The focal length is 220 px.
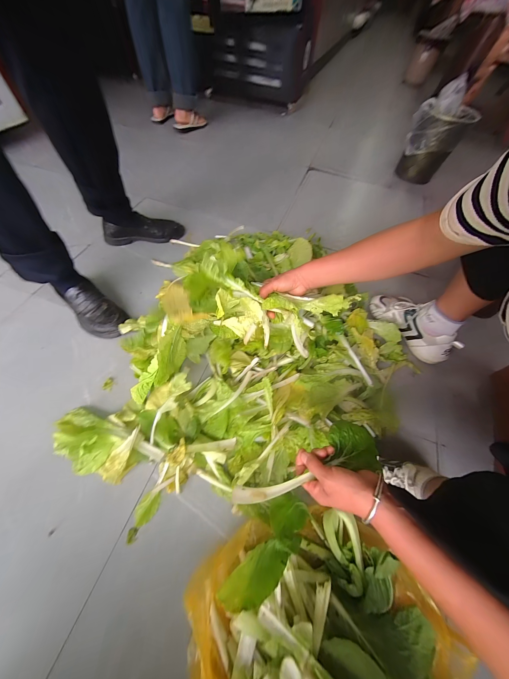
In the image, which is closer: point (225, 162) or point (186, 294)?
point (186, 294)

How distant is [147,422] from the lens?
0.476 m

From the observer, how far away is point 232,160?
1.399 meters

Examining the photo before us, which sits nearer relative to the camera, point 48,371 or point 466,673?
point 466,673

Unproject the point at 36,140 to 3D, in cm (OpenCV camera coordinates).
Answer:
(-99.8, -91.2, 99.8)

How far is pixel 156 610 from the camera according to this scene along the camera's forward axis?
0.392m

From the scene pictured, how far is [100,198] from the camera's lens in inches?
25.81

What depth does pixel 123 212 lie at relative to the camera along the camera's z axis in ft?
2.330

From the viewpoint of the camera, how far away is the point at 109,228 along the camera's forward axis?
29.23 inches

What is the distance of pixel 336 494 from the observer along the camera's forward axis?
10.99 inches

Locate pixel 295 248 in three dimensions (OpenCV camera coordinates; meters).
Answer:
(0.115, -0.257, 0.617)

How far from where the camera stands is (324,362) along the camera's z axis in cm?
58.1

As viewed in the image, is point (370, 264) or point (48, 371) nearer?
point (370, 264)

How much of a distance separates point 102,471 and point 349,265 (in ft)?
2.112

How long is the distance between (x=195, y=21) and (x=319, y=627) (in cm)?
239.9

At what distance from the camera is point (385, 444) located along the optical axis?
53.0 cm

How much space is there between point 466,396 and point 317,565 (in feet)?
1.811

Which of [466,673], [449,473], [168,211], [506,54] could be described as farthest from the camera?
[506,54]

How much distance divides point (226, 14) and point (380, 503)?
2.149m

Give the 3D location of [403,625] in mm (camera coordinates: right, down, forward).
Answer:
(238, 456, 347)

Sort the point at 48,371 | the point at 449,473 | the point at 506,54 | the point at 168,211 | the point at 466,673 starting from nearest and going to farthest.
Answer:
the point at 466,673 < the point at 449,473 < the point at 48,371 < the point at 168,211 < the point at 506,54

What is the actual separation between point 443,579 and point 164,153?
1.683 metres

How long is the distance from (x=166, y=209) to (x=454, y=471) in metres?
1.269
